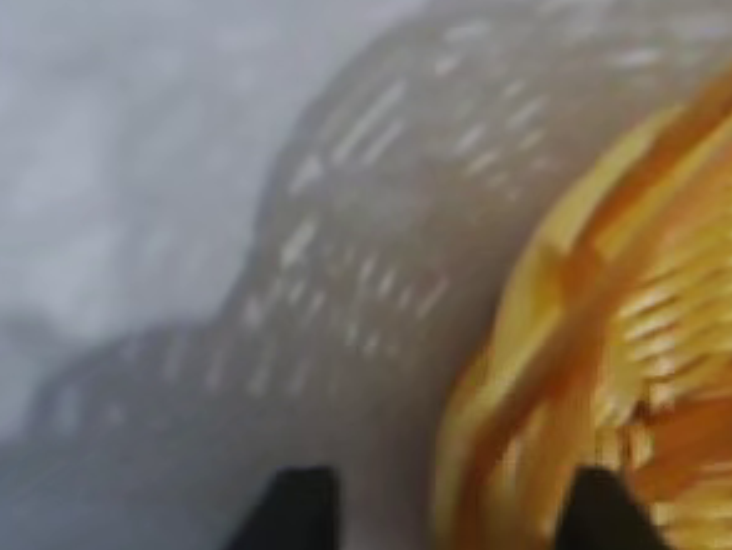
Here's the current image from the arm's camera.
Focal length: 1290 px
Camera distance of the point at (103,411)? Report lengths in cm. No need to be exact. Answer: 14 cm.
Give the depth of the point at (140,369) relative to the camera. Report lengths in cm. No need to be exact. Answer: 14 cm.
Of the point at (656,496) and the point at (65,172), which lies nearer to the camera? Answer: The point at (65,172).
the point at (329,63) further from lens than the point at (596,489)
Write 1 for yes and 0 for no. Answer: 1
